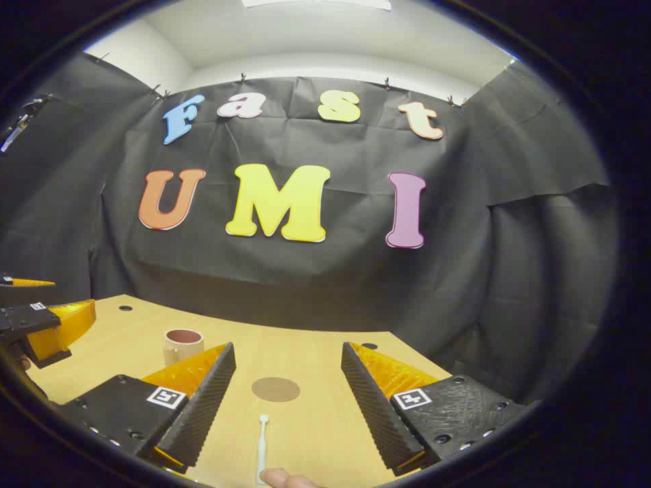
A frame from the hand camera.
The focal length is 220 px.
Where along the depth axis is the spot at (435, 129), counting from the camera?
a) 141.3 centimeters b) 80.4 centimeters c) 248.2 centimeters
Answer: b
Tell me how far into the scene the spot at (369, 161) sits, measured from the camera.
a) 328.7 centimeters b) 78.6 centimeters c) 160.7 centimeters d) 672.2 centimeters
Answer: b
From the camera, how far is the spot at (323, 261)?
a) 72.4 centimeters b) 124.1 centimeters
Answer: a
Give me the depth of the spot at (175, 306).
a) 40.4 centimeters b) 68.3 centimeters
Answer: b
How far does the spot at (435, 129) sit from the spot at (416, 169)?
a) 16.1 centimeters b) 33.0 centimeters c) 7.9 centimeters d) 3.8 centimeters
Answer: b
